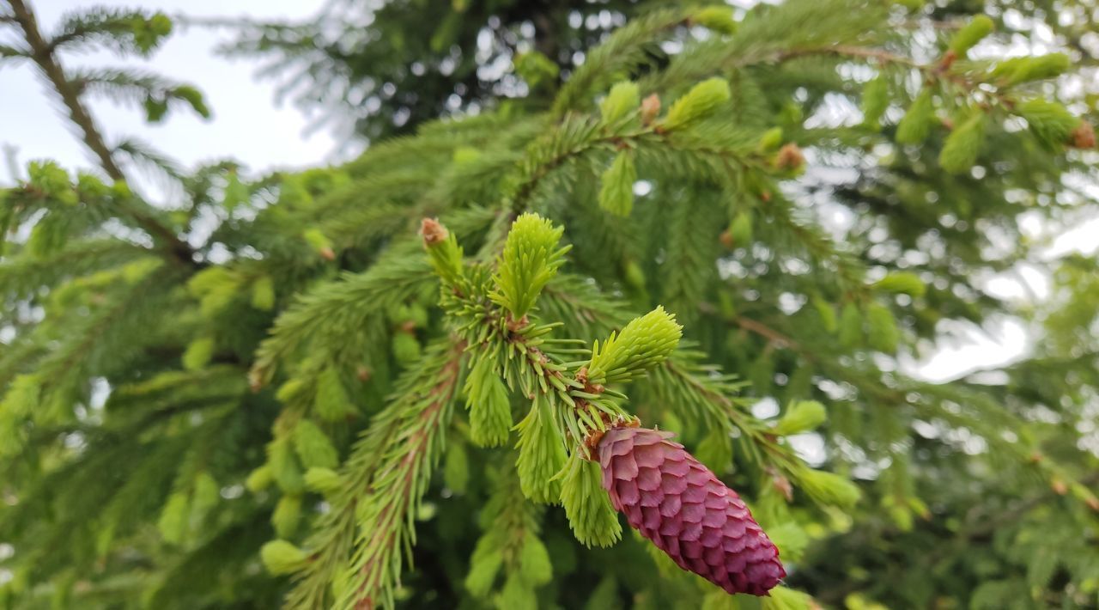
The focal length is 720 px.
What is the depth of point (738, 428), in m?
0.24
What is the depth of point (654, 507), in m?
0.15
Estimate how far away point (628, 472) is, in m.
0.15
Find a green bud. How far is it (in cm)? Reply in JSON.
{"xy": [540, 453], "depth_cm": 17.7}
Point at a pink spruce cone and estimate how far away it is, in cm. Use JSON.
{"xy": [686, 511], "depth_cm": 15.1}
